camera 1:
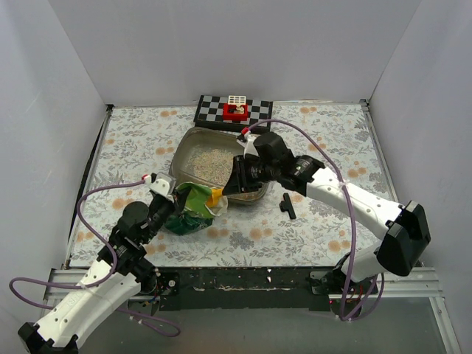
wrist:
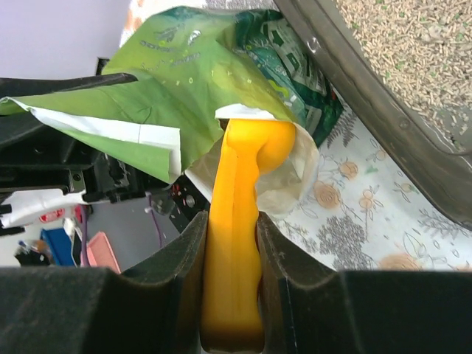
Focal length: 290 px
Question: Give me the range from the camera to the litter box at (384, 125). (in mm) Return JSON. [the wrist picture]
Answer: {"result_mm": 201}

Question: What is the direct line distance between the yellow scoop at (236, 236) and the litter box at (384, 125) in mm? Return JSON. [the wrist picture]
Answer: {"result_mm": 146}

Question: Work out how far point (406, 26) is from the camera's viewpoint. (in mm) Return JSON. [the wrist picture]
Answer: {"result_mm": 251}

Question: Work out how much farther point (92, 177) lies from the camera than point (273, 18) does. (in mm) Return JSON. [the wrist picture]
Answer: {"result_mm": 130}

